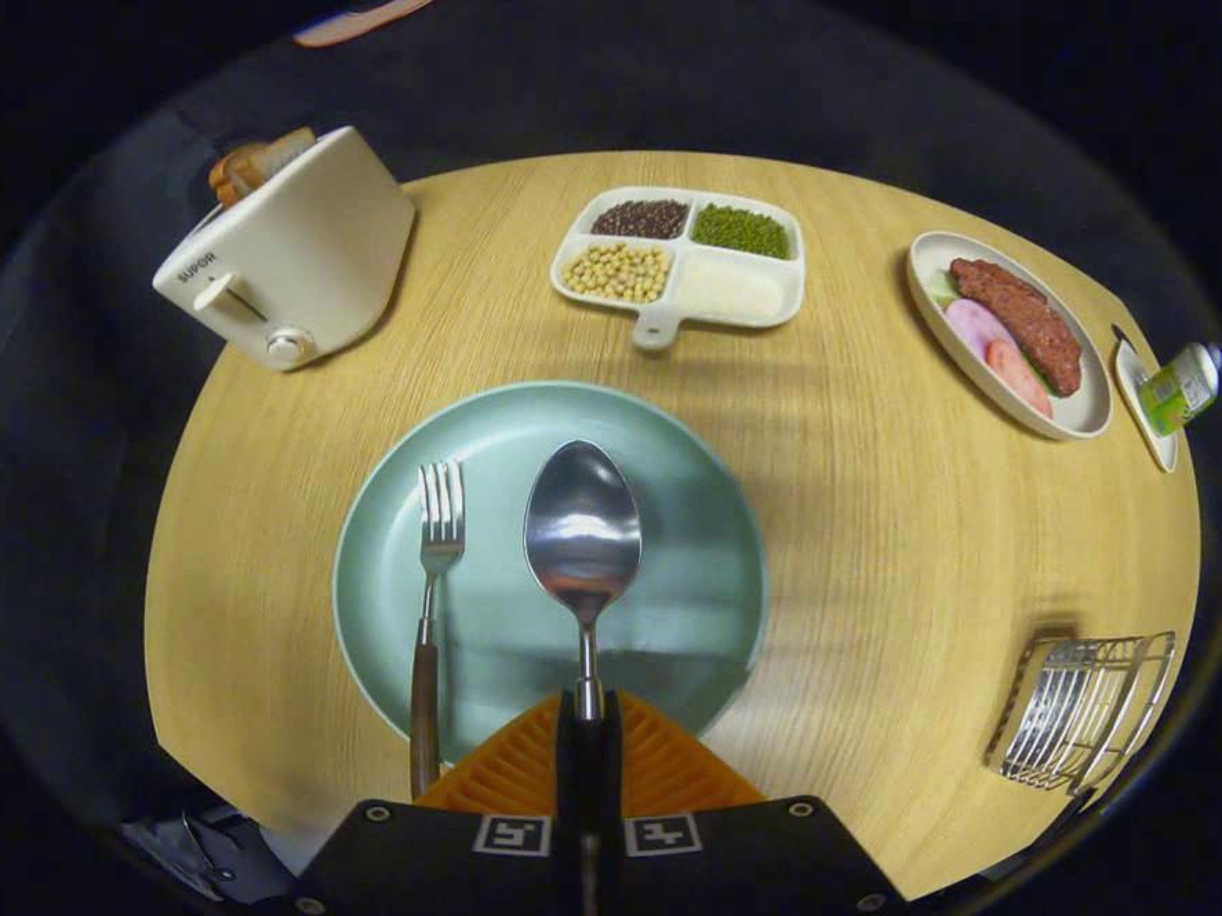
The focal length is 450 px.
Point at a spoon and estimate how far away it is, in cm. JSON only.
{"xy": [582, 519], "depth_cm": 16.1}
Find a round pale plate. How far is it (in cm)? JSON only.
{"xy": [680, 632], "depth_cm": 20.3}
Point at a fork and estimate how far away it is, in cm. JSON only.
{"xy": [442, 473], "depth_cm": 23.9}
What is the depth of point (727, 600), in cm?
19.6
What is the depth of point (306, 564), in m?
0.261
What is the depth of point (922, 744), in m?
0.169
